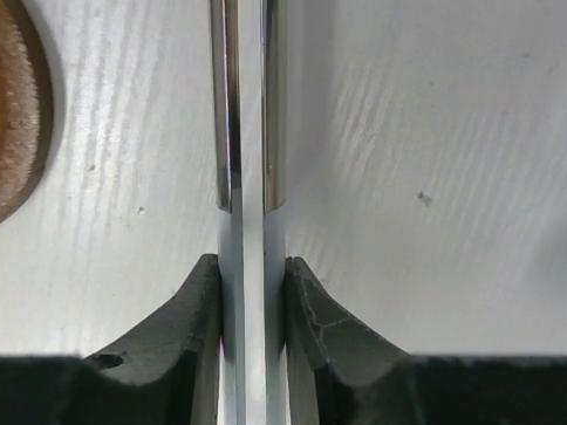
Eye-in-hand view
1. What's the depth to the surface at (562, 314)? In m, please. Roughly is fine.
0.18
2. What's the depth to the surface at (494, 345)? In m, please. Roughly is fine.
0.19
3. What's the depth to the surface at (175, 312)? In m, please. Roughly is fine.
0.10
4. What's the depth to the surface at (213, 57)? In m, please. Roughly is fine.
0.15
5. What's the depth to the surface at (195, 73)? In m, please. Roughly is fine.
0.15
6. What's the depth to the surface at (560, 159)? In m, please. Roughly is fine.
0.16
